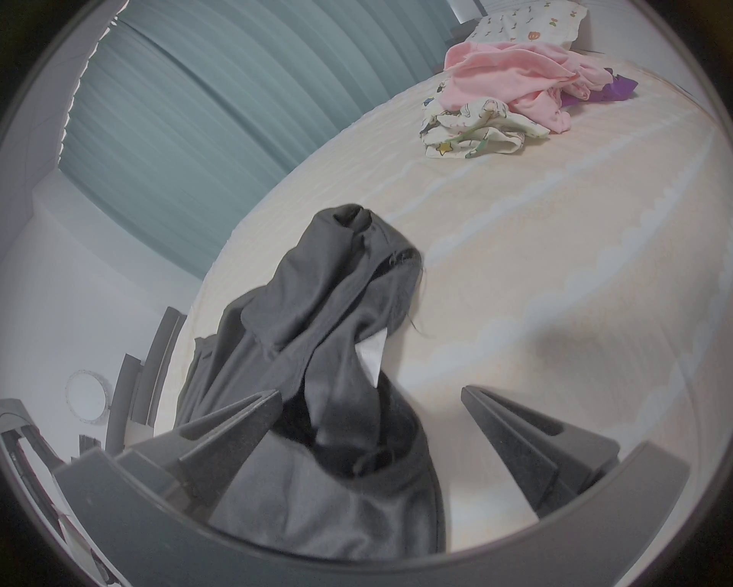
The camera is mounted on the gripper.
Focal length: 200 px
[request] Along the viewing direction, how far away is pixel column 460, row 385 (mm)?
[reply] 92 mm.
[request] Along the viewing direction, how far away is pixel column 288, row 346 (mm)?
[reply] 165 mm.
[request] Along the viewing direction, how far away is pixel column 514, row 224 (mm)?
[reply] 114 mm.
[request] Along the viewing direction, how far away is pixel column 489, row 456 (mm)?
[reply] 66 mm.
